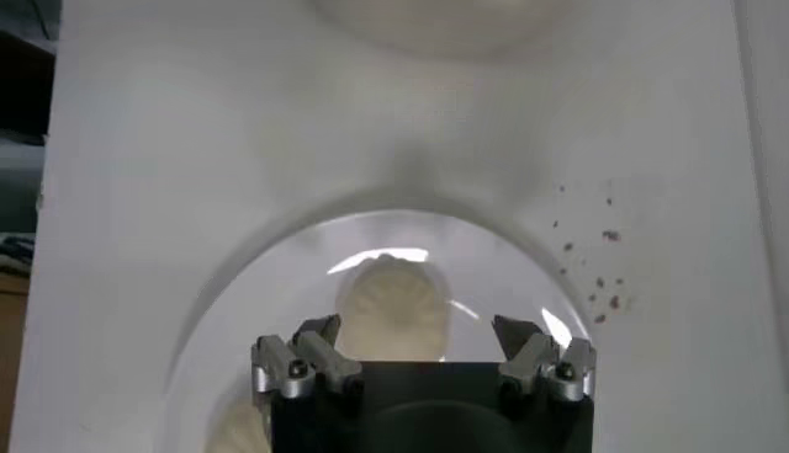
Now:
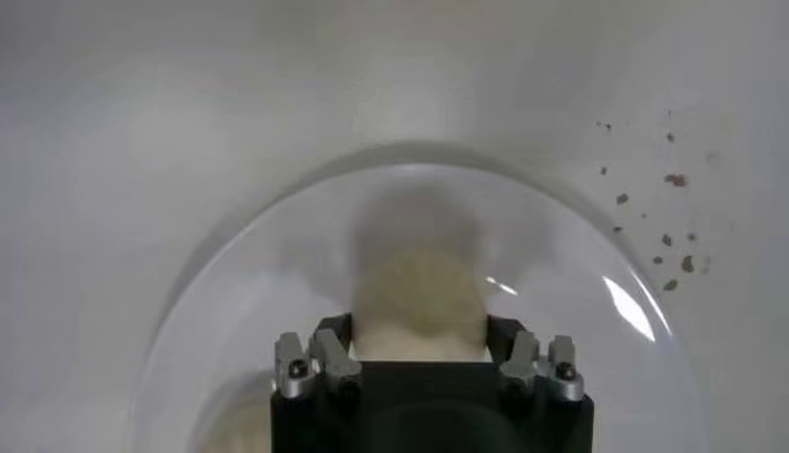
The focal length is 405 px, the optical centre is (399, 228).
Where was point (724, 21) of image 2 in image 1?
[655, 111]
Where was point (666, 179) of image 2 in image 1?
[603, 234]
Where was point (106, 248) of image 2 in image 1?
[139, 258]
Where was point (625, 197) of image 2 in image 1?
[570, 246]
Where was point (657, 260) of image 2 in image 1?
[592, 298]
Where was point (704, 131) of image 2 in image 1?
[635, 197]
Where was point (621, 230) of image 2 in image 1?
[566, 272]
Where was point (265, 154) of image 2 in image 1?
[280, 189]
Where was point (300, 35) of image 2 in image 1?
[316, 92]
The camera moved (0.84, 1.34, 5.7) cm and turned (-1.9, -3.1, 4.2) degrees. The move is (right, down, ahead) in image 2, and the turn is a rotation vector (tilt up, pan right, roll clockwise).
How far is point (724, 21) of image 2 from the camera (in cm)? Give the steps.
Same point in image 1: (655, 111)
Lens distortion: small
Without the rotation = (655, 111) rotated by (1.9, 3.1, -4.2) degrees = (680, 71)
Parallax in y = 71 − 21 = 50 px
Pixels from centre = 71 − 228 = -157 px
Depth = (focal length × move down − pixels from centre × move ahead) ÷ parallax = (405 × 1.34 − (-157) × 5.7) ÷ 50 = (542.7 − (-894.9)) ÷ 50 = 1437.6 ÷ 50 = 28.8 cm
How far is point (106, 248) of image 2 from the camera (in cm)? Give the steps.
Same point in image 1: (139, 258)
Lens distortion: small
Without the rotation = (139, 258) rotated by (1.9, 3.1, -4.2) degrees = (172, 261)
Parallax in x = 172 − 106 = 66 px
Pixels from centre = 172 − 399 = -227 px
Depth = (focal length × move right − pixels from centre × move ahead) ÷ parallax = (405 × 0.84 − (-227) × 5.7) ÷ 66 = (340.2 − (-1293.9)) ÷ 66 = 1634.1 ÷ 66 = 24.8 cm
